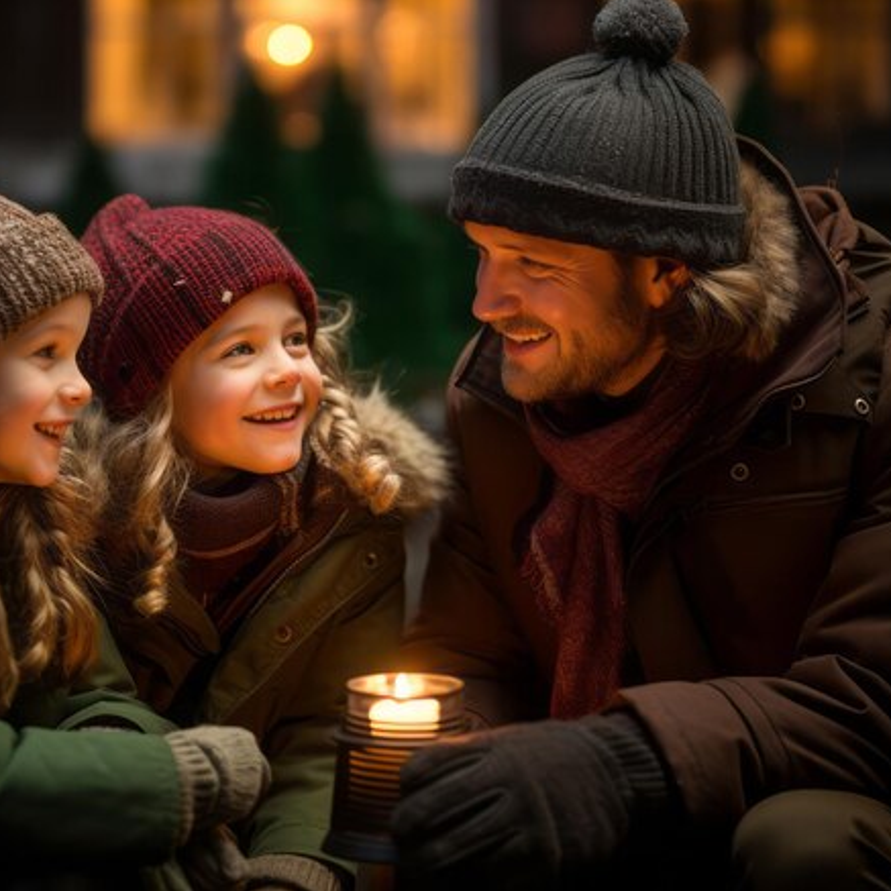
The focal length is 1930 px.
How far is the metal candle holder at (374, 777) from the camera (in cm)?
310.2
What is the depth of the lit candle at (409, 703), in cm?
312.1
